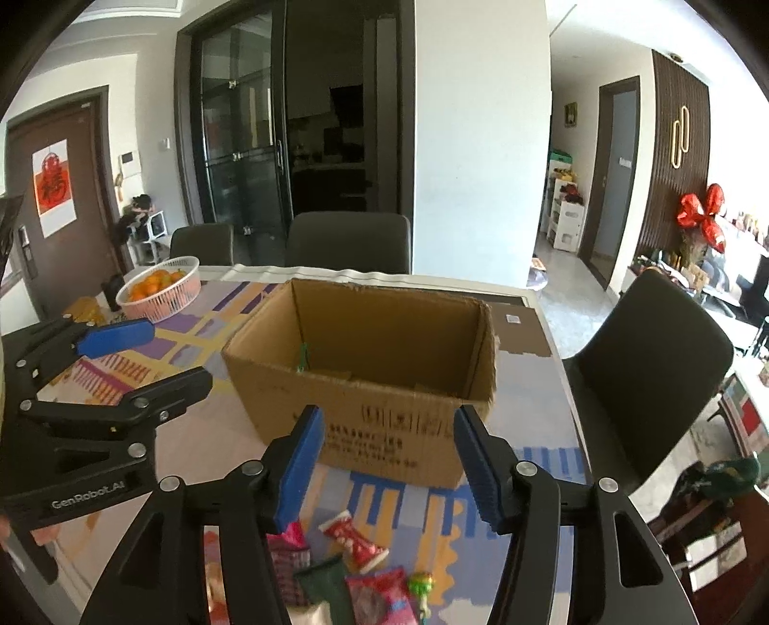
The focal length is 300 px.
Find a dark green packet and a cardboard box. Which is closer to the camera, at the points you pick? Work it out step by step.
Dark green packet: at (321, 582), depth ≈ 18.2 cm
Cardboard box: at (393, 359), depth ≈ 36.4 cm
Depths: 18.2 < 36.4
Closer to the camera: dark green packet
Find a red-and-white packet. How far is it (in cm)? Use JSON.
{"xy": [366, 554], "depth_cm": 20.8}
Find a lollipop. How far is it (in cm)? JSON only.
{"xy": [420, 582], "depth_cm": 18.1}
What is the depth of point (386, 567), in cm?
20.9
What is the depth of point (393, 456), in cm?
24.5
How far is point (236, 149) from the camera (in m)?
1.370
